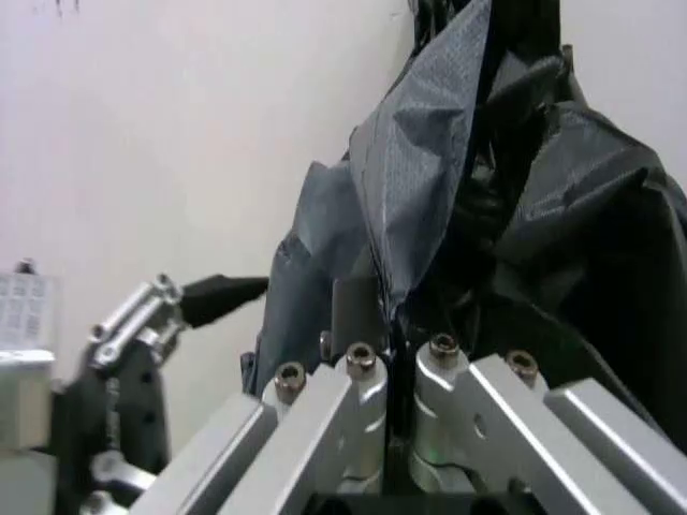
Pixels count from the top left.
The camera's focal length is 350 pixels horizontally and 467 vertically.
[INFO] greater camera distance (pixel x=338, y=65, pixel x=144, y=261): pixel x=144, y=261
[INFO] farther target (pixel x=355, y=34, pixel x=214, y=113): pixel x=214, y=113
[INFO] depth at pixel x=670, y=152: 26.7 centimeters
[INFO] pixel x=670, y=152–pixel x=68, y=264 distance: 69.9 centimeters
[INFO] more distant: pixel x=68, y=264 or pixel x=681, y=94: pixel x=68, y=264
